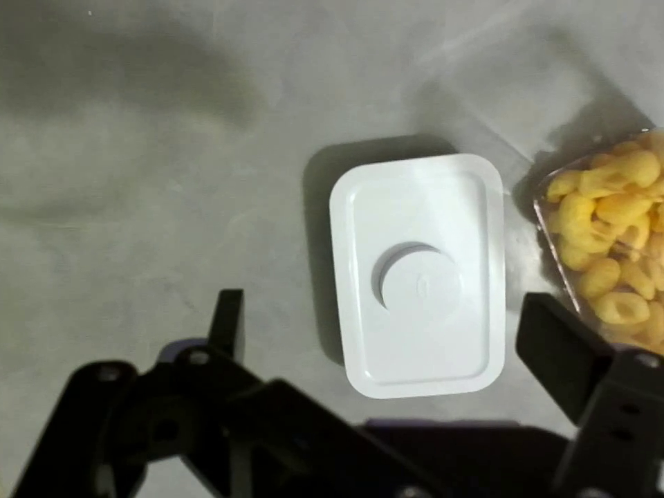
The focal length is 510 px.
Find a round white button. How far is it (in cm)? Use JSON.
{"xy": [420, 282], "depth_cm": 31.6}
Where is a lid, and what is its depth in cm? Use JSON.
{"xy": [415, 206], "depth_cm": 31.3}
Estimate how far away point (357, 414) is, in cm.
39.0
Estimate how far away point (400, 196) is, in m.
0.312
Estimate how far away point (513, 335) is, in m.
0.366
